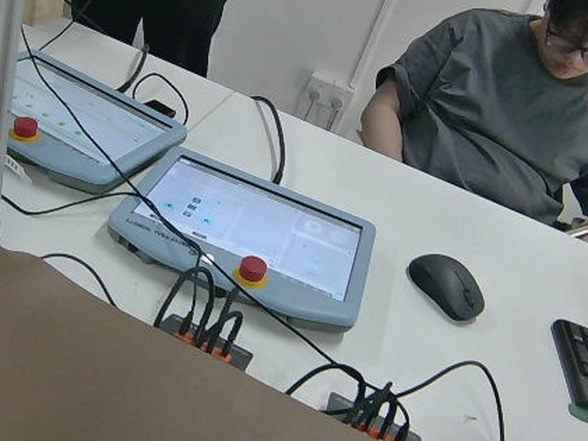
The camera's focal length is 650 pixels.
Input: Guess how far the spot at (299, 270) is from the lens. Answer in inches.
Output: 29.3 inches
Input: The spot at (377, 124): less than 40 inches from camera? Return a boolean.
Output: false
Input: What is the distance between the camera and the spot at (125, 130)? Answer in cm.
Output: 86.1 centimetres
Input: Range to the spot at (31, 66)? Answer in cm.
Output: 92.1 centimetres
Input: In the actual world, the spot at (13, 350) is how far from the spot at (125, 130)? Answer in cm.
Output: 47.4 centimetres
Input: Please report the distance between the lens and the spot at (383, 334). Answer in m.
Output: 0.751 metres
